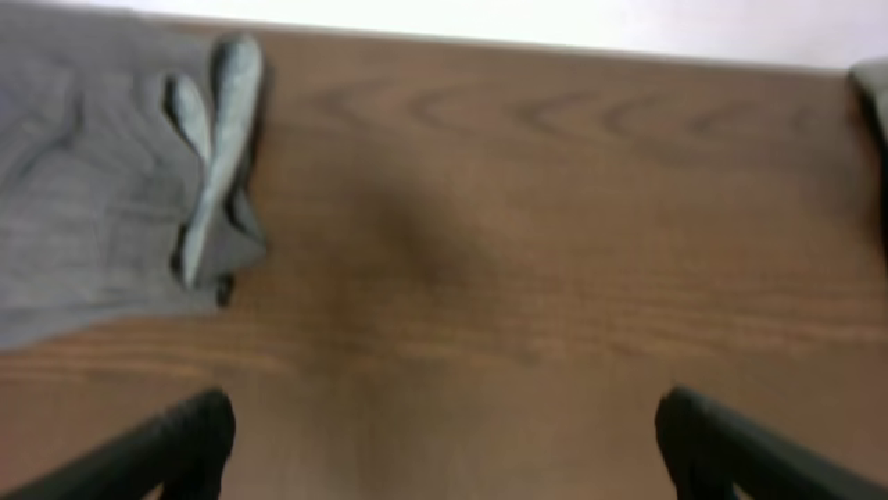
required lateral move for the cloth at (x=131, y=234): left
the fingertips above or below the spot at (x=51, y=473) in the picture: above
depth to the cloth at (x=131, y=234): 29.3 cm
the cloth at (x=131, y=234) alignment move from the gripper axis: left: 20.8 cm, then down: 4.7 cm
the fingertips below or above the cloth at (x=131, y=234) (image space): below
